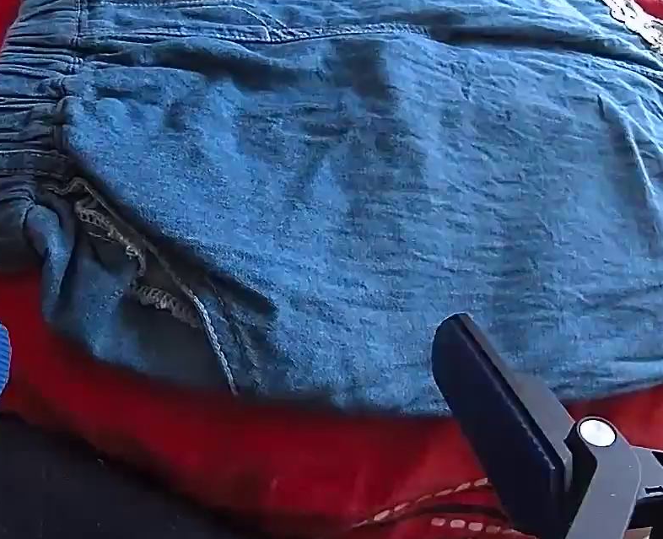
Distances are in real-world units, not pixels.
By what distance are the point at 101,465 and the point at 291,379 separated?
0.071 m

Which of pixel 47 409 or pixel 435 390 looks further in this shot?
pixel 435 390

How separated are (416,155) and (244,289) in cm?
10.1

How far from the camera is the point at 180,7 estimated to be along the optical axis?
21.8 centimetres

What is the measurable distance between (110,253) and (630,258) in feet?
0.759

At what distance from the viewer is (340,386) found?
16.7 cm

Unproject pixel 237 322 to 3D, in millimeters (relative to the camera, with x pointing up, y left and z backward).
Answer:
(-16, 28, -155)

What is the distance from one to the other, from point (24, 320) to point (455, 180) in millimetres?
178

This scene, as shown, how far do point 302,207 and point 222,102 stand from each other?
56 mm

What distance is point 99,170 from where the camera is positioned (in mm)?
149

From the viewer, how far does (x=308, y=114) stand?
0.209 m

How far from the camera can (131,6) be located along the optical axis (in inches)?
8.08

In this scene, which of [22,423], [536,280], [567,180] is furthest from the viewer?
[567,180]

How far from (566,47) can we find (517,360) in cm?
22.0

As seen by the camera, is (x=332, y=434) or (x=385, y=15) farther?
(x=385, y=15)

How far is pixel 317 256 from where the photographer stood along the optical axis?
0.592ft

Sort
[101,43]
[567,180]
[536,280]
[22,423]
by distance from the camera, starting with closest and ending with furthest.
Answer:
[22,423] → [101,43] → [536,280] → [567,180]

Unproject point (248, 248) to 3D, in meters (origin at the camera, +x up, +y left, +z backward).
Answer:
(0.007, 0.026, -0.165)

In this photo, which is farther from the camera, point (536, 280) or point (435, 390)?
point (536, 280)

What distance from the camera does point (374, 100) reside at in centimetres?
21.8

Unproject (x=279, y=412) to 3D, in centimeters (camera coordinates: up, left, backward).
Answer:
(-4.8, 1.6, -17.1)

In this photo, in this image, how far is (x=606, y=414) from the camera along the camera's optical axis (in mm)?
211

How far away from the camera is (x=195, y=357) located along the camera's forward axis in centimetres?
15.5
